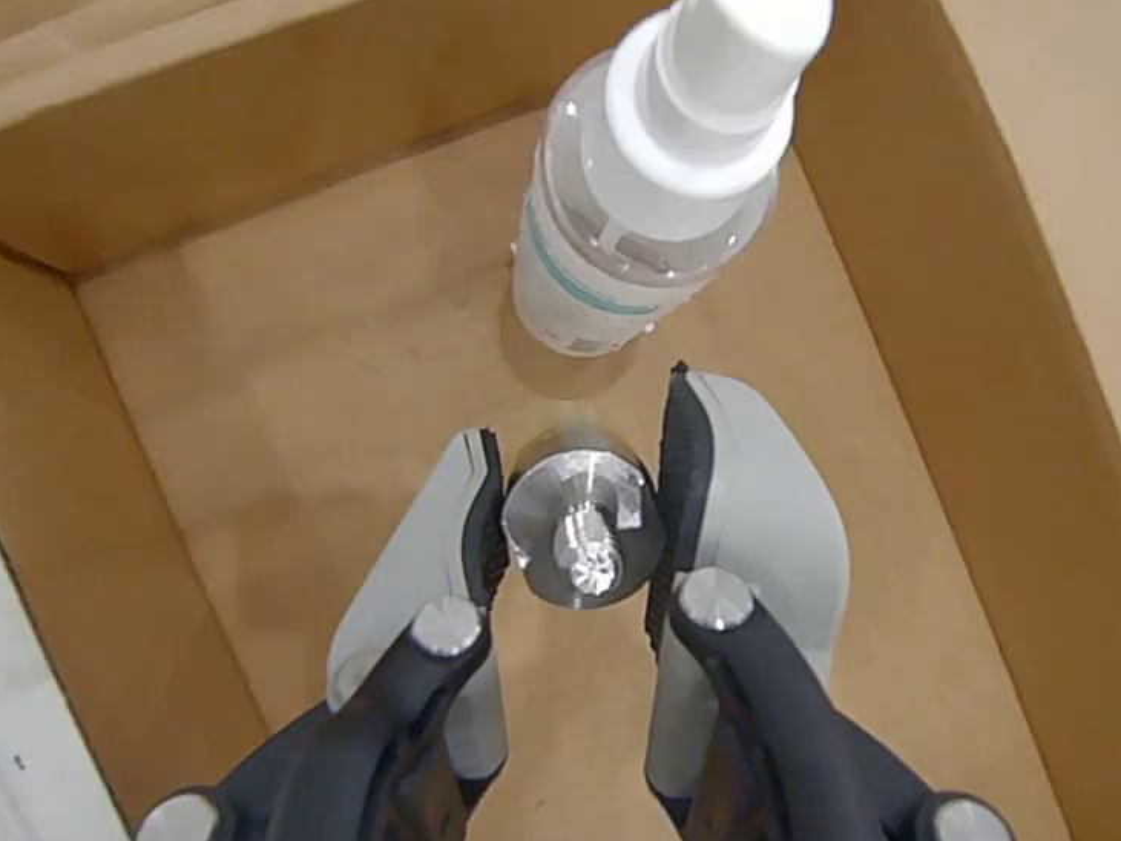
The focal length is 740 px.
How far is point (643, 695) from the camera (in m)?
0.210
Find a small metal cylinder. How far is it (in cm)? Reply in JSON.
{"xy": [581, 528], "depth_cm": 10.7}
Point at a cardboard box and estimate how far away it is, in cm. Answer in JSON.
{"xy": [1120, 309], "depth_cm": 17.0}
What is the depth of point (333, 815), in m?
0.066
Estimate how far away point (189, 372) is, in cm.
19.4
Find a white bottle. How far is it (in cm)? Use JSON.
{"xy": [664, 145], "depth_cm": 9.4}
